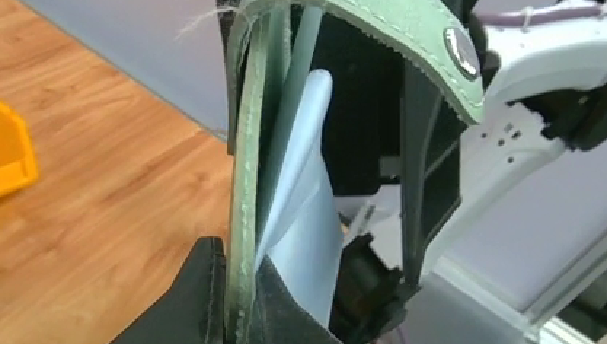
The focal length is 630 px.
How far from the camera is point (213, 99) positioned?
39.82 inches

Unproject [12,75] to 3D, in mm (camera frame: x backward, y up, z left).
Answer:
(-813, 131, 394)

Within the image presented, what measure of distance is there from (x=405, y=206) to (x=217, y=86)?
826mm

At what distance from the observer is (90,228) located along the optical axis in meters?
0.682

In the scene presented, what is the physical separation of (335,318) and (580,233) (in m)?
0.413

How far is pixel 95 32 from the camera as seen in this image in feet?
3.388

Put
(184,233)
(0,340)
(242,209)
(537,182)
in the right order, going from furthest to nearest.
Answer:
(537,182) → (184,233) → (0,340) → (242,209)

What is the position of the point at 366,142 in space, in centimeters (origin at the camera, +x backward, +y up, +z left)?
(-26.6, 1.2, -2.5)

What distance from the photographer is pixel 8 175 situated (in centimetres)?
62.4

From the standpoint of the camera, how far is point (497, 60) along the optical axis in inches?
16.14

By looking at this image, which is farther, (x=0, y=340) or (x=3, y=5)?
(x=3, y=5)

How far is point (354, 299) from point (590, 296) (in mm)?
2396

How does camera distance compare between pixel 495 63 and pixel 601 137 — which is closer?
pixel 495 63

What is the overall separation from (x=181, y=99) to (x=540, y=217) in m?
0.575

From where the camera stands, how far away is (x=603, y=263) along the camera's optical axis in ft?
2.907

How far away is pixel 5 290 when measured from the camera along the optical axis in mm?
570

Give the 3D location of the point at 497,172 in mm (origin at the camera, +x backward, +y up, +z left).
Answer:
(-590, -1, -173)

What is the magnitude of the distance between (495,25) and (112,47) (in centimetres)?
74.9

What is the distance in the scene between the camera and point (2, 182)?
2.029 feet

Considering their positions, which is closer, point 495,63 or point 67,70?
point 495,63

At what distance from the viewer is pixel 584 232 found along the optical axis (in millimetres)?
887

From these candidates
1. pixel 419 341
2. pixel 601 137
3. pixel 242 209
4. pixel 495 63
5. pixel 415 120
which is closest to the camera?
pixel 242 209

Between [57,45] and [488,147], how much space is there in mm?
651
